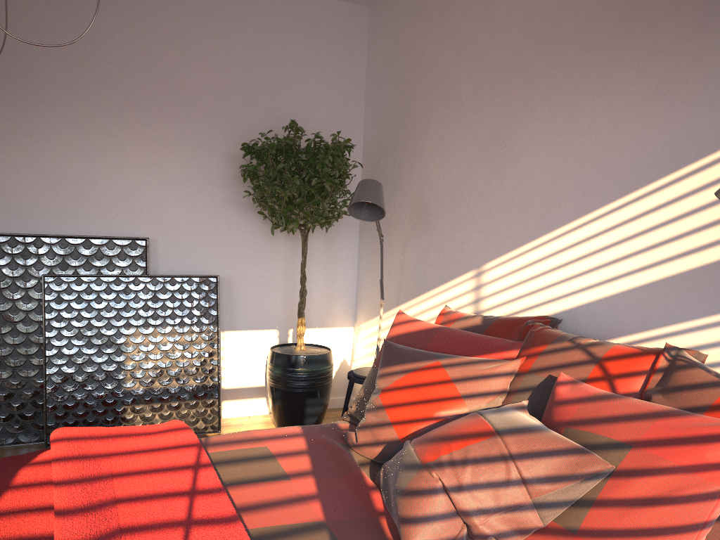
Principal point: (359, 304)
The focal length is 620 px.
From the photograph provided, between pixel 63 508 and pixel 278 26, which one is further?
pixel 278 26

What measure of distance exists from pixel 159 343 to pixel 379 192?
1.76 metres

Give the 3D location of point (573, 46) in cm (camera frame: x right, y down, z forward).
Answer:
(91, -110, 266)

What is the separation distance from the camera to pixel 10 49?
11.6ft

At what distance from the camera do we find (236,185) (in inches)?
164

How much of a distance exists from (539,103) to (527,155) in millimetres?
232

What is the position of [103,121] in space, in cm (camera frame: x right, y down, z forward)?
(-156, -111, 378)

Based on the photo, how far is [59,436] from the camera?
6.85 feet

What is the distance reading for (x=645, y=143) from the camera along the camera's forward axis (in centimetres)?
233

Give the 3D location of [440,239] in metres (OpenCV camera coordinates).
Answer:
(0.47, -0.38, 3.61)

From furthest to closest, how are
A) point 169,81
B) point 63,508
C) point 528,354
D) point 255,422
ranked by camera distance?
1. point 255,422
2. point 169,81
3. point 528,354
4. point 63,508

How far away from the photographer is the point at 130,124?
385 centimetres

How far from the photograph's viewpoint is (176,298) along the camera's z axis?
12.9 feet

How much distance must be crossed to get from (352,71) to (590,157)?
2343 millimetres

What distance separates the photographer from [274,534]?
1686mm

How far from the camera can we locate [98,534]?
1.48m

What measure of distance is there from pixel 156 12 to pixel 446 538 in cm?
357

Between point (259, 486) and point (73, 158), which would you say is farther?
point (73, 158)

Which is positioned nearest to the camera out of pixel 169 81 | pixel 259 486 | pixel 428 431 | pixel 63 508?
pixel 63 508

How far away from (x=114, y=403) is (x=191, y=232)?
1.18 meters

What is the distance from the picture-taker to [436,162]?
3635mm

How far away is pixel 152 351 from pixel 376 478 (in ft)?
7.24

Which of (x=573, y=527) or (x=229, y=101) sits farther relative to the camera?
(x=229, y=101)
